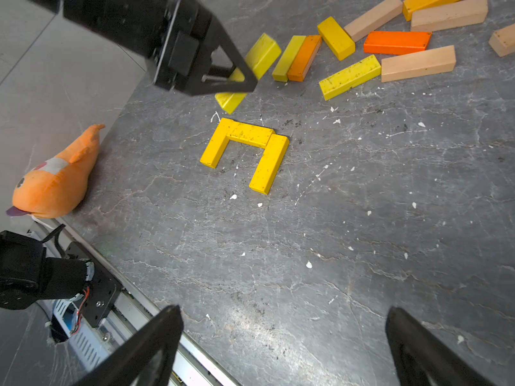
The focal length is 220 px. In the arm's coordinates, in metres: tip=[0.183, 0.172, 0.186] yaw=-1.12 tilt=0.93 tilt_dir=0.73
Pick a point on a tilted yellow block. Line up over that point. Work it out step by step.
Tilted yellow block: at (265, 53)
Going straight down, the gripper lands at: (340, 305)
Offset right in the image ≈ -0.042 m
Offset up in the image ≈ 0.232 m
Image right, in the arm's axes = (cos(yaw), sin(yaw)) = (cos(-1.12), sin(-1.12)) = (0.436, -0.900)
Image up, in the arm's axes = (-sin(yaw), cos(yaw)) = (0.900, 0.436)
Move = offset right × image right + offset up × image up = -0.042 × (0.436, -0.900) + 0.232 × (0.900, 0.436) = (0.190, 0.139) m
Target = tip + move = (0.183, 0.172) + (0.190, 0.139) = (0.373, 0.311) m
Distance to move = √(0.190² + 0.139²) = 0.235 m
Lined up before moving (within 0.02 m)? 0.235 ≥ 0.02, so no
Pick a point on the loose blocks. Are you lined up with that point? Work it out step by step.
Loose blocks: at (419, 63)
Going straight down, the gripper lands at: (340, 305)
Offset right in the image ≈ 0.137 m
Offset up in the image ≈ 0.285 m
Image right, in the arm's axes = (cos(yaw), sin(yaw)) = (cos(-1.12), sin(-1.12)) = (0.436, -0.900)
Image up, in the arm's axes = (-sin(yaw), cos(yaw)) = (0.900, 0.436)
Move = offset right × image right + offset up × image up = 0.137 × (0.436, -0.900) + 0.285 × (0.900, 0.436) = (0.316, 0.001) m
Target = tip + move = (0.183, 0.172) + (0.316, 0.001) = (0.499, 0.173) m
Distance to move = √(0.316² + 0.001²) = 0.316 m
Lined up (within 0.02 m)? 0.316 ≥ 0.02, so no
